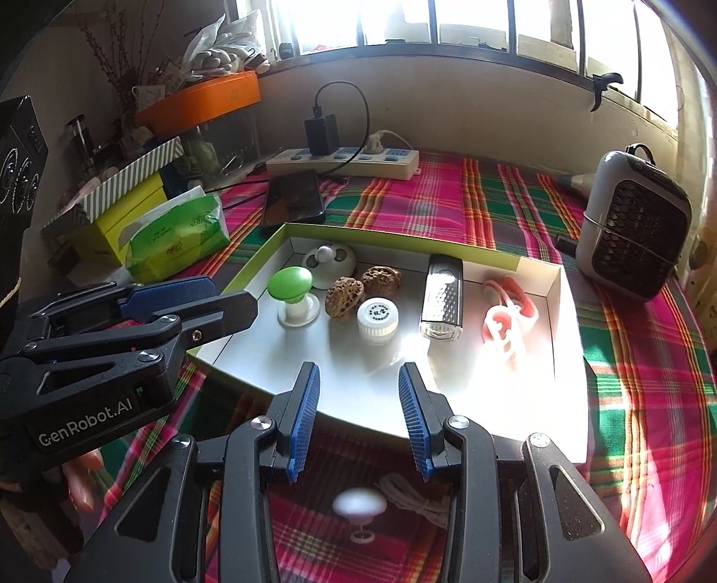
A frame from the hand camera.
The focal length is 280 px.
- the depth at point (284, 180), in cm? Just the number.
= 37.7
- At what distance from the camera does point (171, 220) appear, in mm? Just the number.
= 261
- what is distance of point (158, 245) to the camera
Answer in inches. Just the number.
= 9.9
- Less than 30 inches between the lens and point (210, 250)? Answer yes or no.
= yes
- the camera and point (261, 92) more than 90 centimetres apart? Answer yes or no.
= no
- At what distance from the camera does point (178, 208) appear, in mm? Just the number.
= 258
